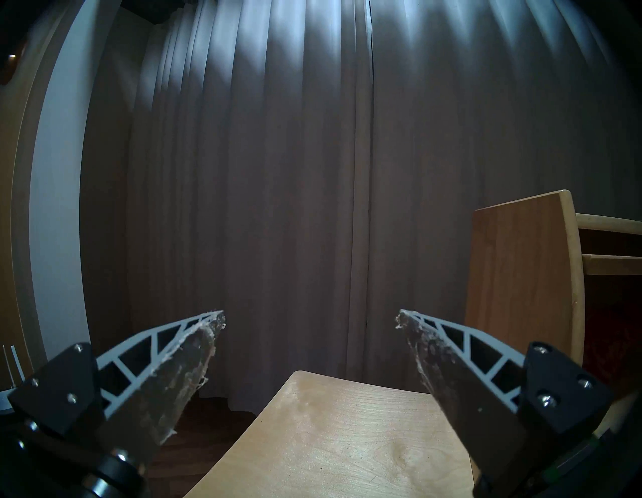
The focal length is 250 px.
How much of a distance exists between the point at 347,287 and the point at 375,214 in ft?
1.185

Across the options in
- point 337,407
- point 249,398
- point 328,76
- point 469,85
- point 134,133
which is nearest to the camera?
point 337,407

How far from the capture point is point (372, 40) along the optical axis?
107.1 centimetres

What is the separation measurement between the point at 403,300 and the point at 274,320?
2.193 feet

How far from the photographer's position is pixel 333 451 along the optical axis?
34.6 cm

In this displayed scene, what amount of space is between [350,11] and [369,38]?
0.215 meters

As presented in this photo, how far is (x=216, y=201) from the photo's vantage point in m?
1.426

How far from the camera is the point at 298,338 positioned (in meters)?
1.247

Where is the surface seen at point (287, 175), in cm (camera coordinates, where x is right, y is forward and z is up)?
(-15.1, 123.1, 36.7)

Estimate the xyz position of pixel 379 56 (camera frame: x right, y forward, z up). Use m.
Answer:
(0.301, 1.061, 0.921)

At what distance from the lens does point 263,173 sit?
128.1 centimetres

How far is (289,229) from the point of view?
4.078 feet

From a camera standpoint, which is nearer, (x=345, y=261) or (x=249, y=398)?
(x=345, y=261)

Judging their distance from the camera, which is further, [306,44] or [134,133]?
[134,133]

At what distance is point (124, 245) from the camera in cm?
184.6

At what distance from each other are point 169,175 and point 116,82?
115.5cm

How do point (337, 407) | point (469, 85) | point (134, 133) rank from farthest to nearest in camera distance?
point (134, 133), point (469, 85), point (337, 407)

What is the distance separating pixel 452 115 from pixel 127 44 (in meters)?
2.771

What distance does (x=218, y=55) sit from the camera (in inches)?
55.58

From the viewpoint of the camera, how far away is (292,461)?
326 millimetres

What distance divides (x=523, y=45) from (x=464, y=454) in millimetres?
1582

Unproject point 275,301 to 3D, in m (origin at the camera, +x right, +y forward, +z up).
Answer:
(-0.221, 1.285, -0.284)

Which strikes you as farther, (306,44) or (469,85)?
(306,44)
